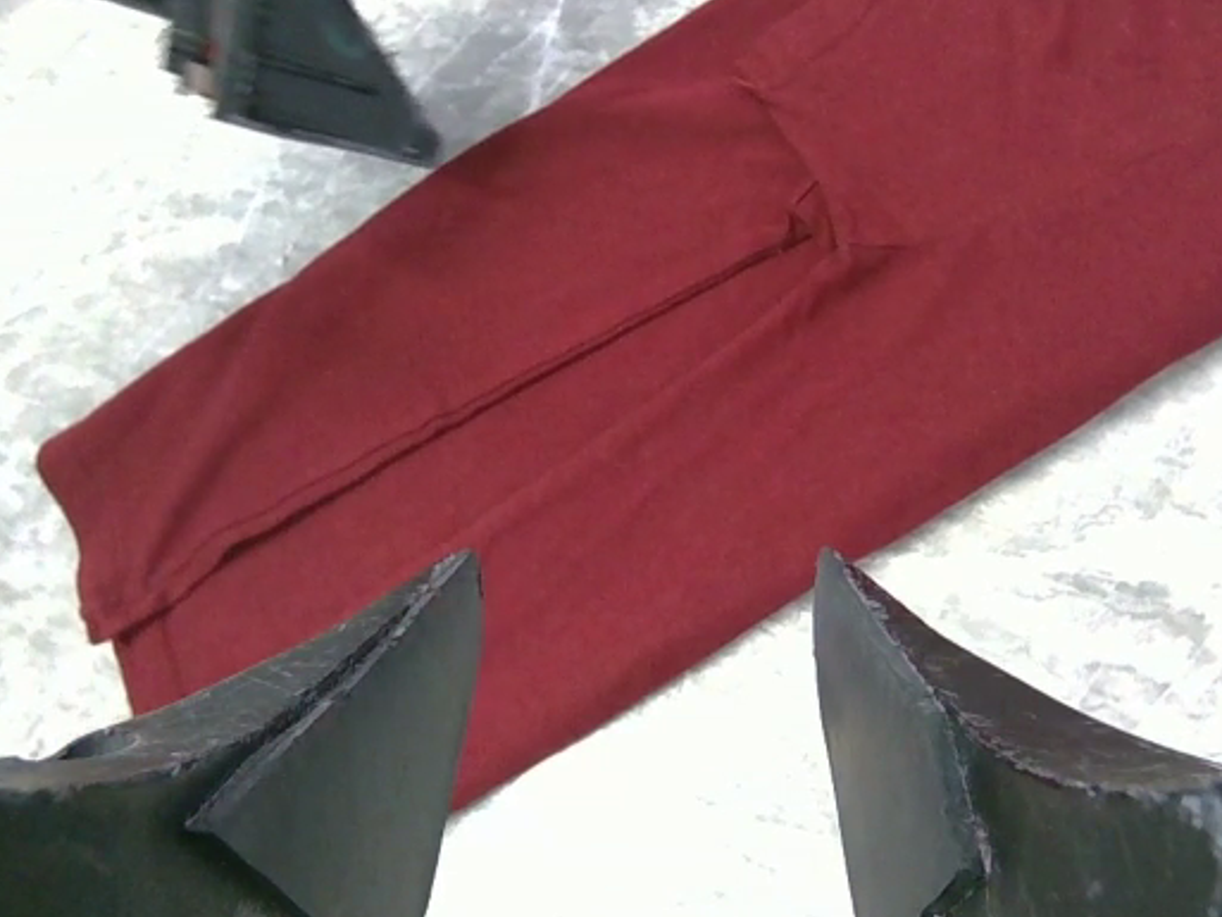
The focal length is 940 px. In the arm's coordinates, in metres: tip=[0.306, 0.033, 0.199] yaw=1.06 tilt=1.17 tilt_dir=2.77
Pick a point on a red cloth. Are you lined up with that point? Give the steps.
Red cloth: pixel (994, 151)
Spot straight below the gripper: (837, 657)
Gap right in the image: about 0.067 m
Gap up in the image: about 0.179 m
Image right, in the arm's axes = (cos(yaw), sin(yaw)) = (cos(1.06), sin(1.06)) = (0.489, 0.872)
Image up, in the arm's axes = (-sin(yaw), cos(yaw)) = (-0.872, 0.489)
Move = gap right * image right + gap up * image up = 0.067 * (0.489, 0.872) + 0.179 * (-0.872, 0.489) = (-0.123, 0.146) m
New position = tip + move = (0.306, 0.033) + (-0.123, 0.146) = (0.183, 0.179) m
Distance to move = sqrt((-0.123)^2 + 0.146^2) = 0.191 m
Lined up (within 0.02 m)? 0.191 >= 0.02, so no
